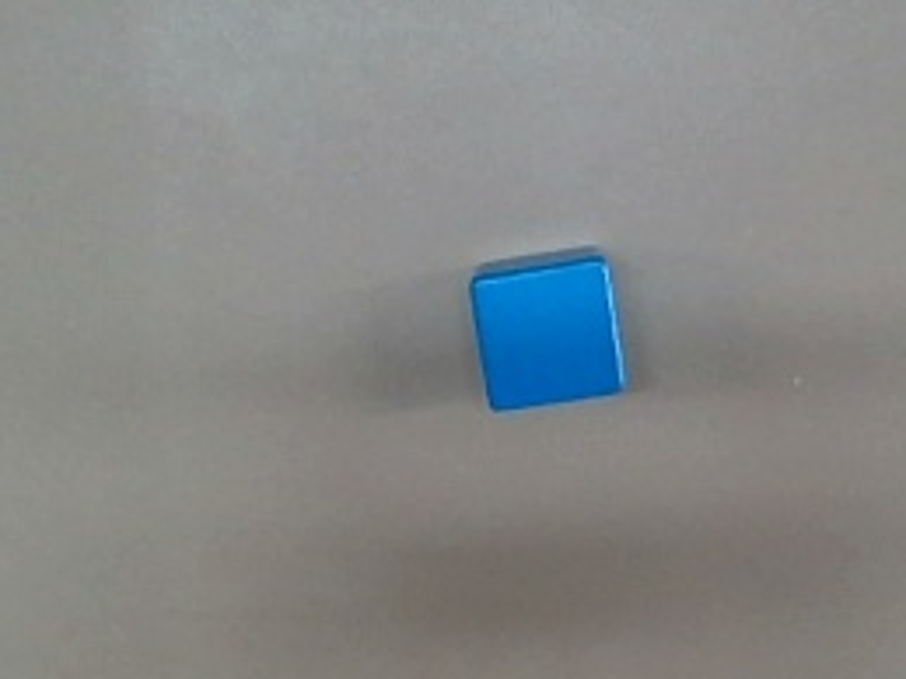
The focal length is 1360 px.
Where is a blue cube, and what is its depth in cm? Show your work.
Position in the image: (547, 330)
Endpoints: (538, 258), (559, 403)
Size in pixels = √((559 − 538)² + (403 − 258)²) = 147 px
True size ≈ 5.2 cm
Distance = focal length × true size ÷ size in pixels = 1360 × 5.2 ÷ 147 = 48.1 cm
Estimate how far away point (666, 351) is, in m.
0.53
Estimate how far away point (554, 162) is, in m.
0.52
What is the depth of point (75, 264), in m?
0.53
